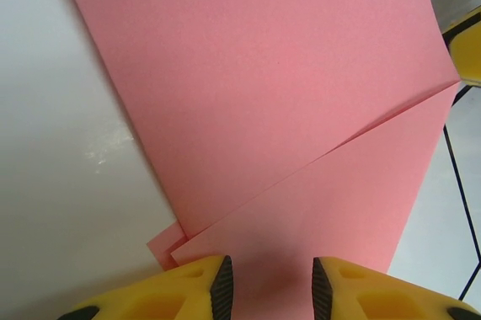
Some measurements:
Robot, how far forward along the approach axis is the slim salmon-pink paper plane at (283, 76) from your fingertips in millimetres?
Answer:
32
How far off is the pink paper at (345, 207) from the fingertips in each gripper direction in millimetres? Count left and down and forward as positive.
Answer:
[-25, -5, 23]
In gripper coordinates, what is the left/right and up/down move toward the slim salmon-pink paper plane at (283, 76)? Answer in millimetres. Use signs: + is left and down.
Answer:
[-3, -47]
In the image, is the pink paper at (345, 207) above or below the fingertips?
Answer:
above
